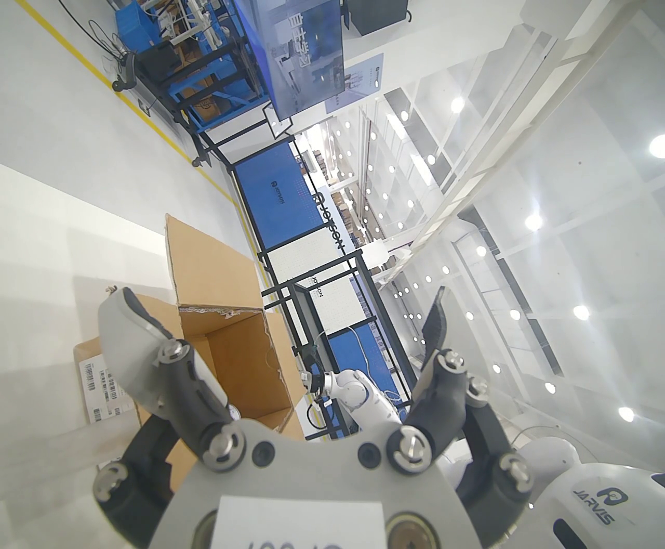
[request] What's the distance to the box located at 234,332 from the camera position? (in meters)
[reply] ~0.589 m
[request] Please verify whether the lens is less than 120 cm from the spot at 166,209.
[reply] no
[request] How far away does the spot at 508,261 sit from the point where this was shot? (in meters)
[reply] ~4.562 m
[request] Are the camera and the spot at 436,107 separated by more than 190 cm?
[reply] yes
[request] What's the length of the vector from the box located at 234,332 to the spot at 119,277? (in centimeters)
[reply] ~25.9 cm
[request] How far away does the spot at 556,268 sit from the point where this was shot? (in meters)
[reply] ~4.089 m
